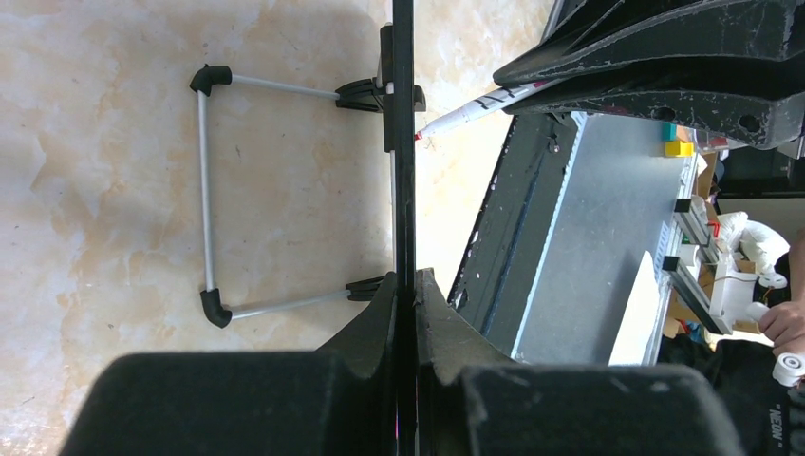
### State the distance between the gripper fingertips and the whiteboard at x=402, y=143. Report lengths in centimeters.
5.5 cm.

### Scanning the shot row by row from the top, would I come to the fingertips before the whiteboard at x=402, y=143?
No.

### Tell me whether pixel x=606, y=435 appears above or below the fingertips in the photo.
Below.

